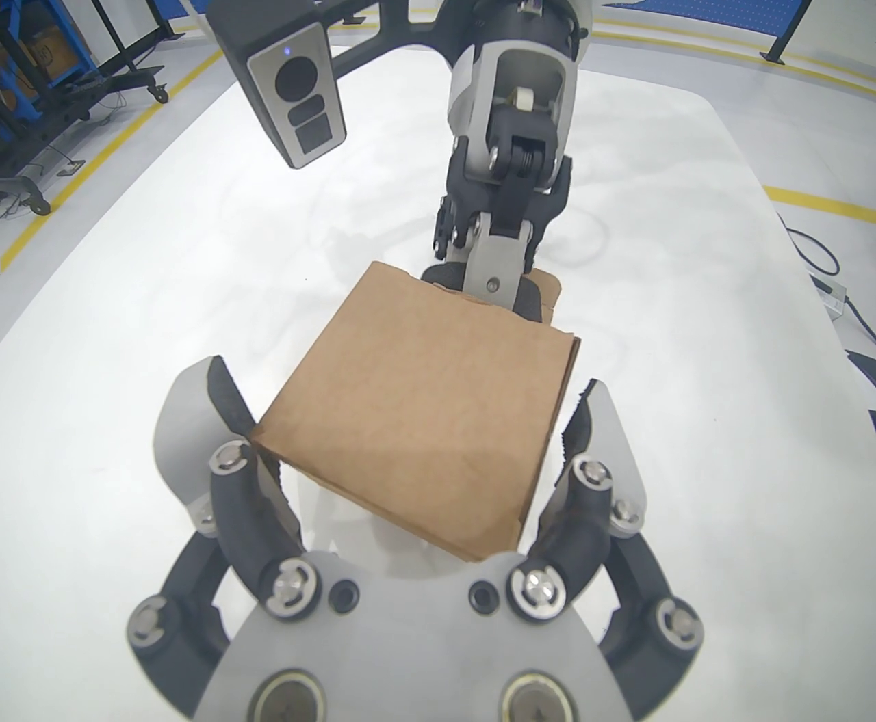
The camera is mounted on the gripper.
What width must the gripper clear to close on the carton?
[a] 0.148 m
[b] 0.082 m
b
